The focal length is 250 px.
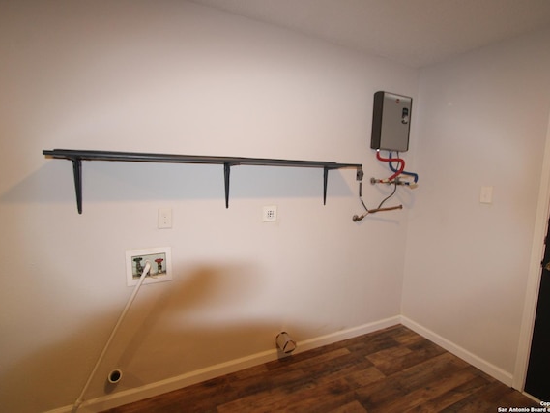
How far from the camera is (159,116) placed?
1.35 m

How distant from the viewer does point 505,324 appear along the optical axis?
1697 mm

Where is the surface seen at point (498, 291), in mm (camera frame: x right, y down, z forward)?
(1515, 578, 1736)

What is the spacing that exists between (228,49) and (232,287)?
57.0 inches

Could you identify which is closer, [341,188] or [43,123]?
[43,123]

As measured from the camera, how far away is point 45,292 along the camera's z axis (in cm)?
122

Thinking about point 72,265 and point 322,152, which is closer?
point 72,265

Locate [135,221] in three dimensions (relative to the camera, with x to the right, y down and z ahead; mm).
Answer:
(-757, 78, 1356)

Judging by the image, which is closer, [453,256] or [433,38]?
[433,38]

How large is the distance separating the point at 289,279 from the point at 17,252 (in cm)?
149

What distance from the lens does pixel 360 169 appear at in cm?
192

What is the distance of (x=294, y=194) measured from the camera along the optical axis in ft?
5.78

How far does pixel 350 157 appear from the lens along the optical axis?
195cm

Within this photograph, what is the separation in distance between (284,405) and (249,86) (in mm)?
1902

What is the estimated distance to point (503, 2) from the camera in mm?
1300

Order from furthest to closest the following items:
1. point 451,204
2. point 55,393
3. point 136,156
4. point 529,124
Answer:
point 451,204 > point 529,124 > point 55,393 > point 136,156

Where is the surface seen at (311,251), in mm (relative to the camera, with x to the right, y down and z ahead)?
(271, 337, 1877)

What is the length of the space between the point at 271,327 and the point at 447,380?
1.23 meters

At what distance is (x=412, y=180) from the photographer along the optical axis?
7.23 ft

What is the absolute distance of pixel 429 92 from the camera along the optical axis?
6.94 ft

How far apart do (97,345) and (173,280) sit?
0.49 meters

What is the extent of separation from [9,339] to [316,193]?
1.85 m

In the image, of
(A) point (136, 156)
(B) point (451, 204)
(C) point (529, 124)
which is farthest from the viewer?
(B) point (451, 204)
